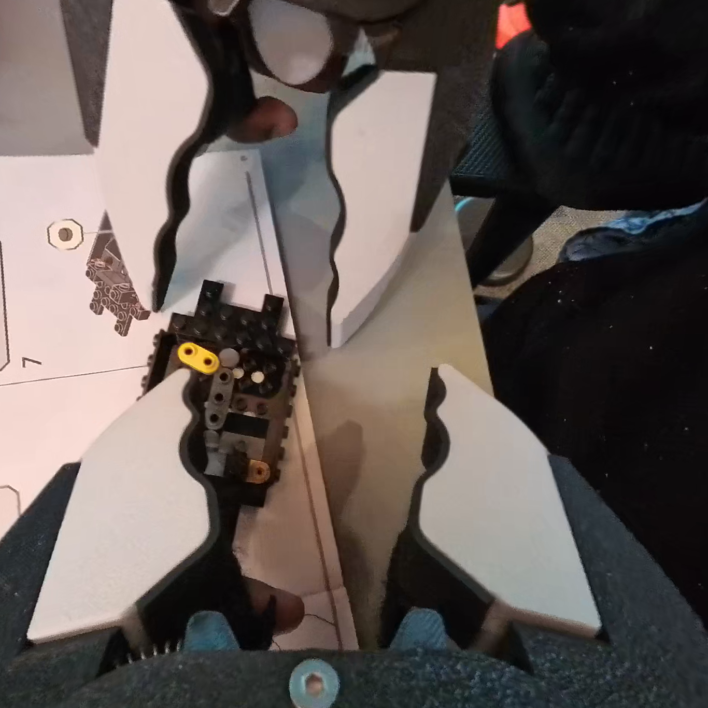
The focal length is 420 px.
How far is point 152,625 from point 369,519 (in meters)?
0.11

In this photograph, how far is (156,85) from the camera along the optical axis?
11.4cm

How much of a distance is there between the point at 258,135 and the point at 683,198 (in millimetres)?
308

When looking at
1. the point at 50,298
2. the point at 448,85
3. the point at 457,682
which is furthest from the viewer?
the point at 50,298

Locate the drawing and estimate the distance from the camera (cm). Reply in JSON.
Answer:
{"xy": [114, 296], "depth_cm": 16.1}

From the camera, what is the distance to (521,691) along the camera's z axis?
47 mm

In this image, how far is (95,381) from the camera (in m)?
0.15

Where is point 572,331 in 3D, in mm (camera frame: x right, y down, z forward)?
(117, -9, 245)

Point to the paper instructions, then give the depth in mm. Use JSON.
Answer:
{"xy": [33, 328], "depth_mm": 149}

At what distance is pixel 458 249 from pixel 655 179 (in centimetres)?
17.8

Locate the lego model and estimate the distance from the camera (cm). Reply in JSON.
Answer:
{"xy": [230, 398], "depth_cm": 15.8}

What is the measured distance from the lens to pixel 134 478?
0.258ft

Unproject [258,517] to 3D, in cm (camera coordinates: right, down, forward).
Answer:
(-3.7, 6.2, 14.9)

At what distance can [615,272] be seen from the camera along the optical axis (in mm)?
267

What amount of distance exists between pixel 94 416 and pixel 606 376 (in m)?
0.23

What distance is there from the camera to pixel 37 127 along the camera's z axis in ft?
0.58

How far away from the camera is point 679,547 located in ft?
0.56

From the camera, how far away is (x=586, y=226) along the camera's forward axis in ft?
3.95

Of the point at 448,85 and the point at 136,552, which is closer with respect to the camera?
the point at 136,552
